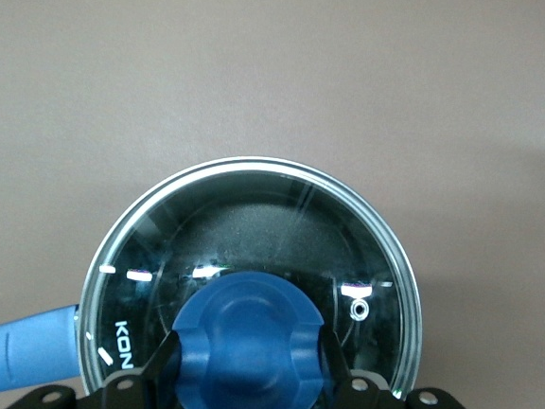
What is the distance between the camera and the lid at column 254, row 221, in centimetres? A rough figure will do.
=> That's 19 cm.
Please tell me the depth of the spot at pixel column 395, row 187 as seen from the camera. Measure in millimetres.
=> Roughly 279 mm from the viewpoint.
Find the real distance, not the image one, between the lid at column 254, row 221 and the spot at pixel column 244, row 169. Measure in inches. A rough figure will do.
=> Approximately 1 in.
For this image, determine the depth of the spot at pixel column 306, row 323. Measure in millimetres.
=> Roughly 146 mm.
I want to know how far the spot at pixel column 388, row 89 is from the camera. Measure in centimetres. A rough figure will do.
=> Approximately 28 cm.
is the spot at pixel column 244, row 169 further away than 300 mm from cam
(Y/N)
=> N
